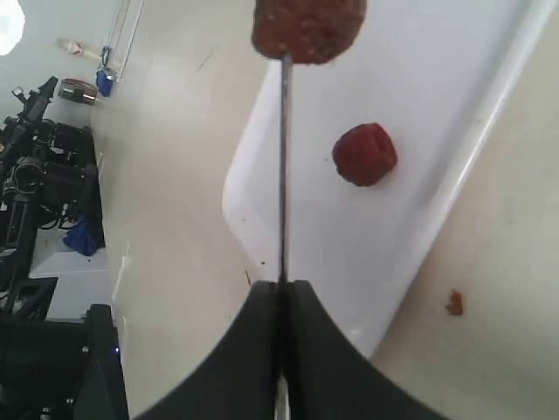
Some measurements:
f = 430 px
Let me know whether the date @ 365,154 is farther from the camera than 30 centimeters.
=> No
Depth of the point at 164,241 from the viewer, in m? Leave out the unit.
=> 0.466
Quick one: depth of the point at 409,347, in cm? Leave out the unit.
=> 16.0
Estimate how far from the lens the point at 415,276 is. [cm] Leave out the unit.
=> 16.5
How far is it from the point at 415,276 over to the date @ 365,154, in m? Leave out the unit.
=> 0.052
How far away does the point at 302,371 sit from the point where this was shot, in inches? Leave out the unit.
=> 2.9
